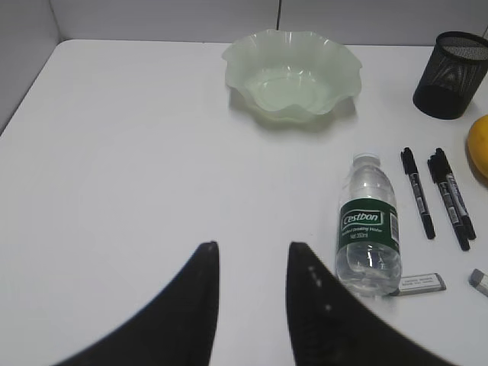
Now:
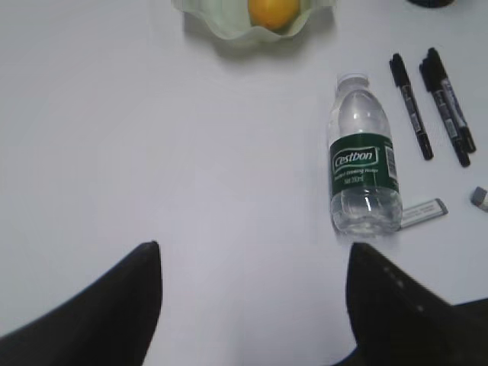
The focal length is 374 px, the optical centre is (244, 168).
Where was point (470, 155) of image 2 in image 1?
[470, 241]
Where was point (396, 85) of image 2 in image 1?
[406, 173]
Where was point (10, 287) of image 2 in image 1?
[31, 283]
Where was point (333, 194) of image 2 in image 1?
[339, 248]
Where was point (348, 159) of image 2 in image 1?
[355, 218]
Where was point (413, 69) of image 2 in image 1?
[422, 162]
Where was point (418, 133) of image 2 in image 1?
[422, 213]
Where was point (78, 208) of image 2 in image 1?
[108, 226]
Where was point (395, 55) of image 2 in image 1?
[406, 148]
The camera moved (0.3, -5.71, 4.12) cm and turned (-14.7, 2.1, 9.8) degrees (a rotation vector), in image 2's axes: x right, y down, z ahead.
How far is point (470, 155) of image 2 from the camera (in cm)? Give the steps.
In image 1: (470, 241)
Lens distortion: small
Corrected for the turn = (470, 241) rotated by (14.7, -2.1, -9.8) degrees = (452, 107)
Shift in y = 107 - 155 = -48 px
Pixels from centre = 107 - 168 = -61 px
Depth = (focal length * move down - pixels from centre * move ahead) / shift = (374 * (-5.71) - (-61) * 4.12) / (-48) = (-2135.54 - (-251.32)) / (-48) = -1884.22 / (-48) = 39.3 cm
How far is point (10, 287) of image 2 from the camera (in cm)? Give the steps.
In image 1: (31, 283)
Lens distortion: small
Corrected for the turn = (31, 283) rotated by (14.7, -2.1, -9.8) degrees = (39, 219)
Shift in y = 219 - 287 = -68 px
Pixels from centre = 219 - 168 = 51 px
Depth = (focal length * move down - pixels from centre * move ahead) / shift = (374 * (-5.71) - 51 * 4.12) / (-68) = (-2135.54 - 210.12) / (-68) = -2345.66 / (-68) = 34.5 cm
